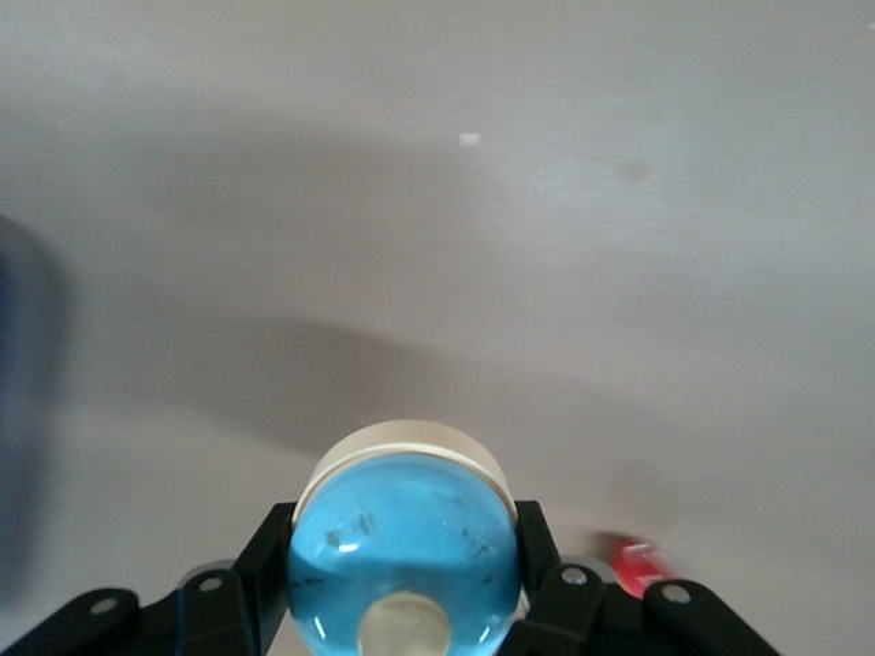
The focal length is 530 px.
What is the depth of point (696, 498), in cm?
26.4
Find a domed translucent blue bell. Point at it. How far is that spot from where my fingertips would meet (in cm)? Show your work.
Where the fingertips would meet: pixel (406, 522), depth ~ 16.4 cm
Domed translucent blue bell: pixel (405, 566), depth ~ 11.3 cm
Ahead = object depth - fingertip depth = 11.3 - 16.4 = -5.1 cm
Right of the fingertips ~ 0.3 cm
Down from the fingertips ~ -0.9 cm
Total distance = sqrt(ahead**2 + right**2 + down**2) = sqrt((-5.1)**2 + 0.3**2 + (-0.9)**2) = 5.2 cm
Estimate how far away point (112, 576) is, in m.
0.272
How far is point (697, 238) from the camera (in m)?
0.228
